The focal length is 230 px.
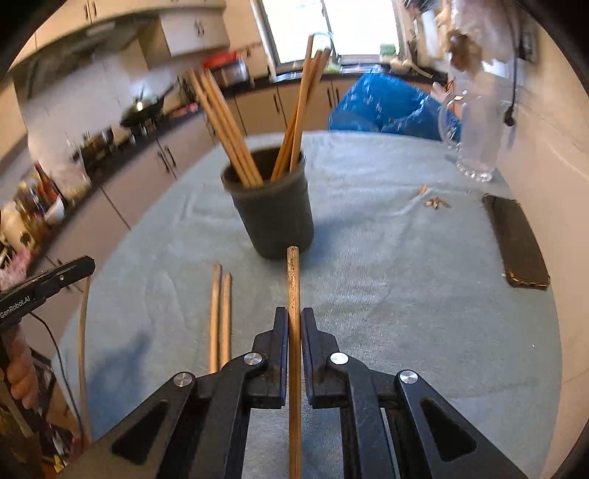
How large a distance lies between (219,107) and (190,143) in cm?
118.0

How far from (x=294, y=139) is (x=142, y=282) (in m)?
0.27

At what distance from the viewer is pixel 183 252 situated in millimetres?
293

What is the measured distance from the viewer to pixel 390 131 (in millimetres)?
460

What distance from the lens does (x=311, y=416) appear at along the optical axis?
141 mm

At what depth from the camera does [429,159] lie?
13.24 inches

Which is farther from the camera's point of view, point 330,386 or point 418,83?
point 418,83

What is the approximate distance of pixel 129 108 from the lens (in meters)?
0.88

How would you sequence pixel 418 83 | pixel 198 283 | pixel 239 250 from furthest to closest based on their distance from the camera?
pixel 418 83
pixel 239 250
pixel 198 283

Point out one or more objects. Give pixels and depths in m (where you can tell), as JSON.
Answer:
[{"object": "blue bag", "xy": [383, 107], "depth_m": 0.580}, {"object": "darker chopstick", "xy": [293, 280], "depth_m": 0.130}, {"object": "dark phone", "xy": [517, 243]}, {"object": "dark cup", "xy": [274, 217], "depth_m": 0.205}, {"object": "glass jug", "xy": [475, 147]}]

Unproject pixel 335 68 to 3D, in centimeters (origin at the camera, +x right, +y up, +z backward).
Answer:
(28.0, 116.8, -104.3)

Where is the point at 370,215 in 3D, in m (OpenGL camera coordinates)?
(0.100, 0.049, -0.269)

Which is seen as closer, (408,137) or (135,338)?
(135,338)

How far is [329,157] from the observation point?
38.6 centimetres

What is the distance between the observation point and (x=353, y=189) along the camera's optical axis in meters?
0.31

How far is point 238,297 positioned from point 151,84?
1.93 m

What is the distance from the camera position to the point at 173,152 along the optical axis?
1.03 m

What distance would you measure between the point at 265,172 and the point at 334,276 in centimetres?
13.1
